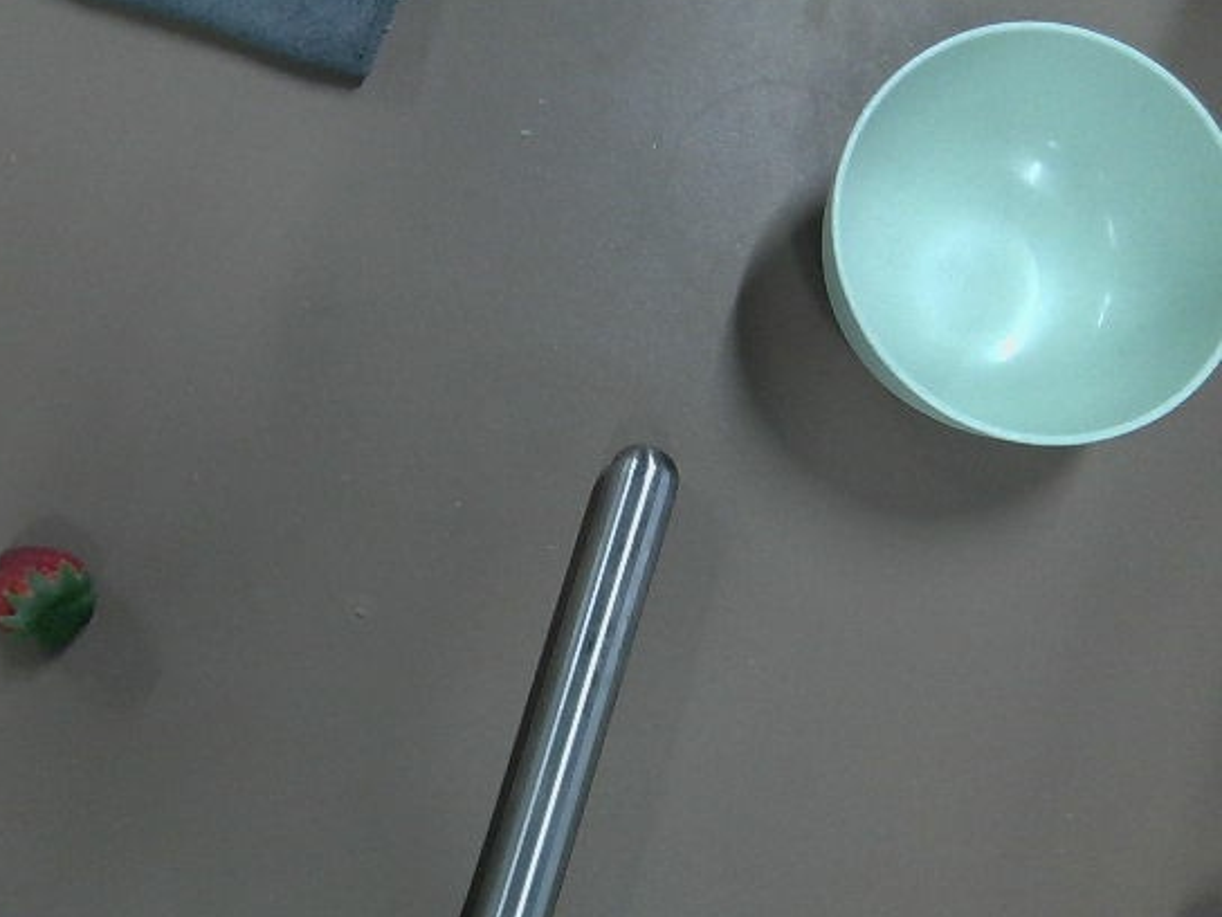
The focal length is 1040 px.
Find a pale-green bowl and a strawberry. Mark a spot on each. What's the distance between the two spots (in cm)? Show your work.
Pale-green bowl: pixel (1025, 219), depth ≈ 36.4 cm
Strawberry: pixel (41, 585), depth ≈ 32.6 cm
Offset in the image plane ≈ 35.1 cm
Depth offset = 36.4 - 32.6 = 3.8 cm
Total distance = √(offset in the image plane² + depth offset²) = √(35.1² + 3.8²) = 35.3 cm
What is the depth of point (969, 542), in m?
0.366
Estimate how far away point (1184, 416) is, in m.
0.373
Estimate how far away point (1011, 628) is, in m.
0.363
